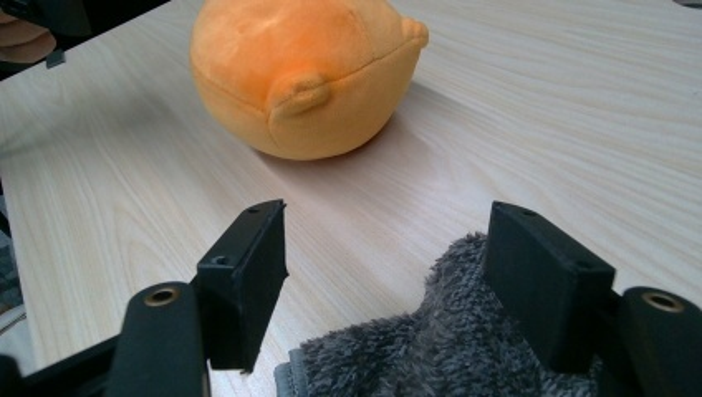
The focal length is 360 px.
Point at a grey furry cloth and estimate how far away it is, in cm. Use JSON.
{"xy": [444, 351], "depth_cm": 11.8}
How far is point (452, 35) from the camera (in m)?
0.316
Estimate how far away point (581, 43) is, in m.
0.275
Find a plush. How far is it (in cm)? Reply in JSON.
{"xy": [303, 63], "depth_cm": 17.3}
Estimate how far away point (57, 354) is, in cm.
19.3
